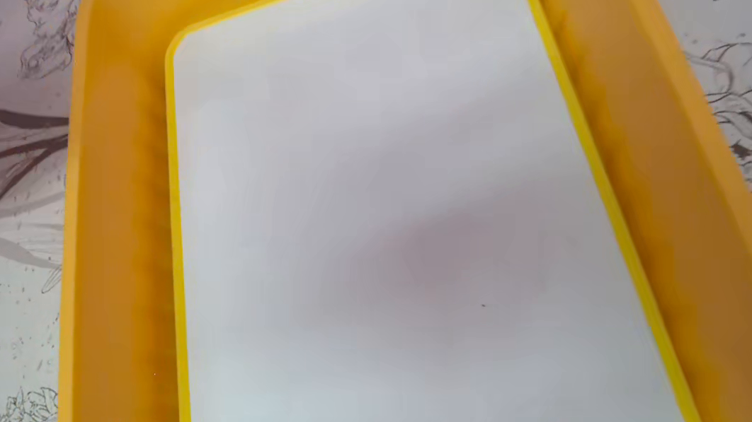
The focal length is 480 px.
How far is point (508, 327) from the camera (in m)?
0.219
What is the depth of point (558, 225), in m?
0.225
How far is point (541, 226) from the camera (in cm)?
22.7
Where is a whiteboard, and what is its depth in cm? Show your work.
Location: (416, 315)
Edges: (188, 392), (618, 244)
Size in the image = √((618 − 188)² + (392 − 244)²) = 455 px
Physical size ≈ 21.7 cm
Distance = focal length × physical size / size in the image = 480 × 21.7 / 455 = 22.9 cm
